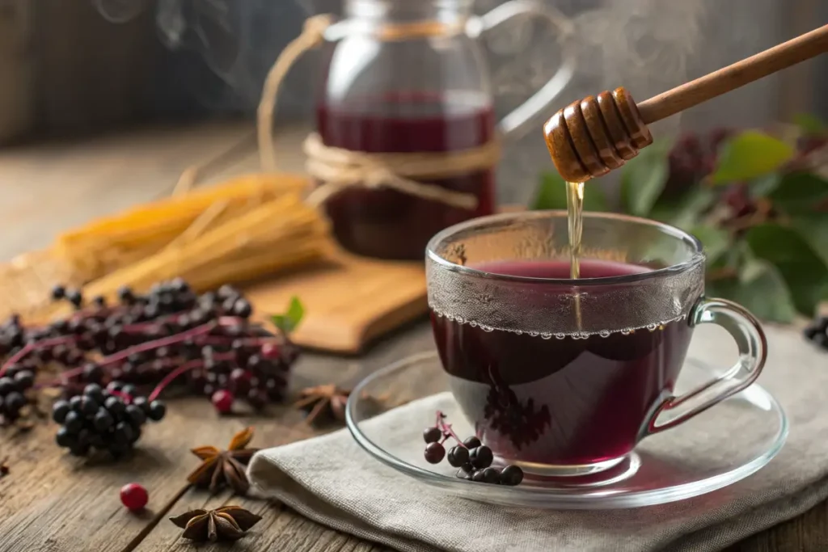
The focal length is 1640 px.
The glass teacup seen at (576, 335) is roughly 8.6 cm across.
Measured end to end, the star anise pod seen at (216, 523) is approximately 2.8 cm.
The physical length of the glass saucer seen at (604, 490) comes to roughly 14.0 cm.
